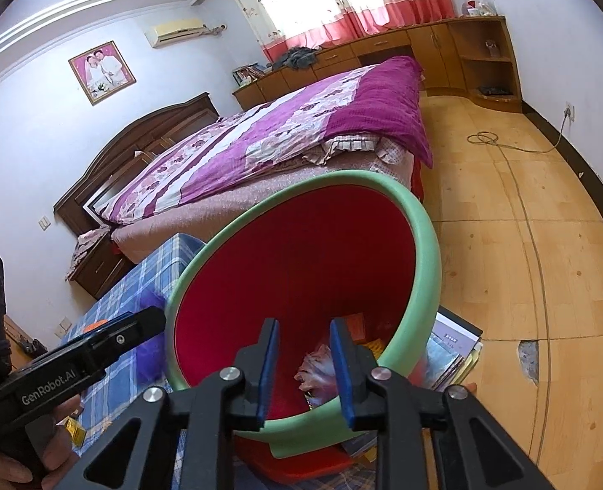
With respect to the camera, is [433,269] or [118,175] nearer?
[433,269]

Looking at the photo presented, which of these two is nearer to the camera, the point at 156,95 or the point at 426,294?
the point at 426,294

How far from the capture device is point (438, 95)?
2.049 metres

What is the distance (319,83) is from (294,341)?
1951 mm

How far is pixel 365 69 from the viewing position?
1.481m

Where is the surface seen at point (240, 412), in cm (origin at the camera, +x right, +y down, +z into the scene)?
(-1.8, 4.9, 6.4)

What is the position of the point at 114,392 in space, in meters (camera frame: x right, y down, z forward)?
(-0.226, 0.172, 0.210)

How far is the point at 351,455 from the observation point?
0.843 feet

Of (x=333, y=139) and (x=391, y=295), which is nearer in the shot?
(x=391, y=295)

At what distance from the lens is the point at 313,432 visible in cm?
11.1

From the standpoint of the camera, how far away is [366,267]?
0.310 meters

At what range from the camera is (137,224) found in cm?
129.3

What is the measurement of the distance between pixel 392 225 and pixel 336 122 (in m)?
0.434

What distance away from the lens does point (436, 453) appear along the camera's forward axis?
0.049m

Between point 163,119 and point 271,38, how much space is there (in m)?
1.717

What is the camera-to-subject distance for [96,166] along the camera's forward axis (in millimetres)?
1605

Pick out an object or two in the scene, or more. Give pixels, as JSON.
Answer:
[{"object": "cable", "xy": [512, 146]}]

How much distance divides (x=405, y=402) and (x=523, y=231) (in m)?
1.016
